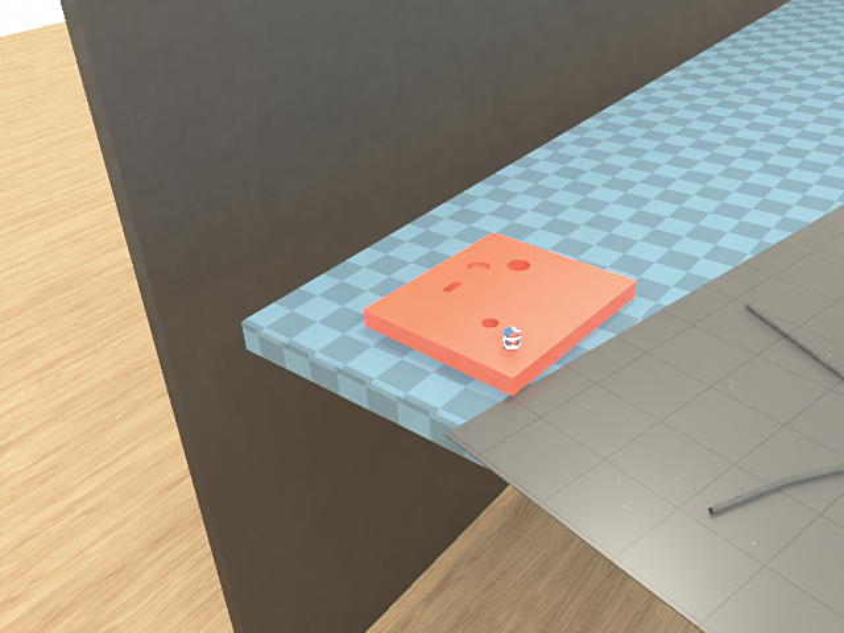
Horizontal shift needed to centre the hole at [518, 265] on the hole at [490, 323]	84 mm
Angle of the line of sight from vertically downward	58°
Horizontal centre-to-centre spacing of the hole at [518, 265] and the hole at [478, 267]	31 mm
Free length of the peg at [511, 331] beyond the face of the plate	12 mm
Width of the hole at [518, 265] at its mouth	18 mm
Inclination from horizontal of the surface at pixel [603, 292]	0°
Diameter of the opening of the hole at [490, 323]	12 mm
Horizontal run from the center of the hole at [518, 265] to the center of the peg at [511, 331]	110 mm
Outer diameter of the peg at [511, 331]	11 mm
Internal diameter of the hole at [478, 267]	18 mm
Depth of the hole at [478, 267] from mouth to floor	4 mm
